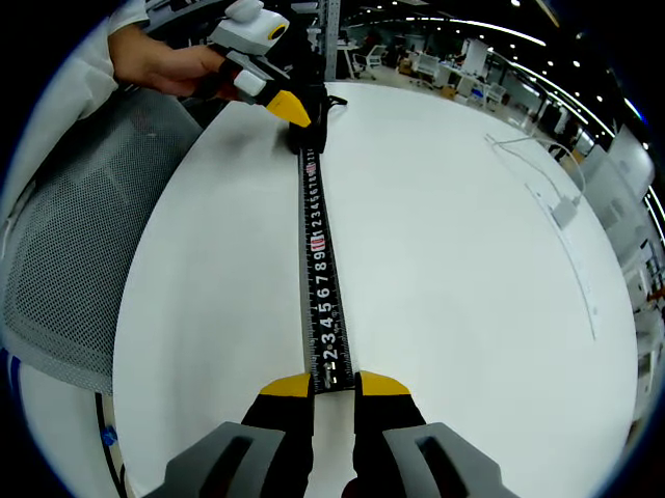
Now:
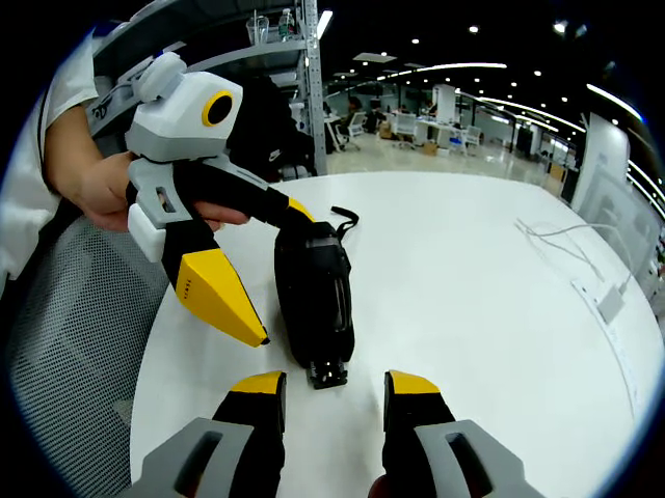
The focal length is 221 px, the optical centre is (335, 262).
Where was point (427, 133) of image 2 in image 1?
[449, 78]
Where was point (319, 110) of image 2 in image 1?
[334, 36]
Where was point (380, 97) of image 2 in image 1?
[406, 35]
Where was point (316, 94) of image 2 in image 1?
[333, 23]
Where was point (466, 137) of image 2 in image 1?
[488, 92]
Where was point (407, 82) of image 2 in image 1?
[438, 28]
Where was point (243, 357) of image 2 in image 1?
[253, 157]
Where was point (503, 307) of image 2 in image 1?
[444, 160]
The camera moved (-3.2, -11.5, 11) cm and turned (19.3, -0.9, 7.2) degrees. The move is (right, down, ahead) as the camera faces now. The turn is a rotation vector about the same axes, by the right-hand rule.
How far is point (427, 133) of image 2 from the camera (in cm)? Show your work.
Same point in image 1: (449, 78)
Lens distortion: too large to triangulate
Estimated depth ≈ 330.4 cm
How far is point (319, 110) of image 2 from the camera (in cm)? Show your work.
Same point in image 1: (334, 36)
Lens distortion: too large to triangulate
Estimated depth ≈ 80.8 cm
